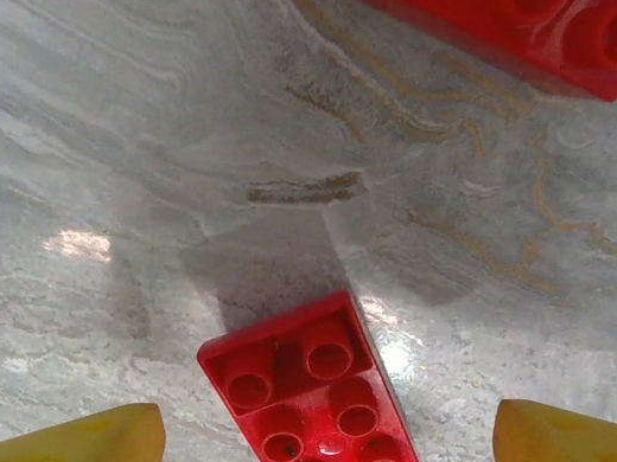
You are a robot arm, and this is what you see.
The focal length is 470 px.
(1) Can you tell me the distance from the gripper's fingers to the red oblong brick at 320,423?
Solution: 0.4 cm
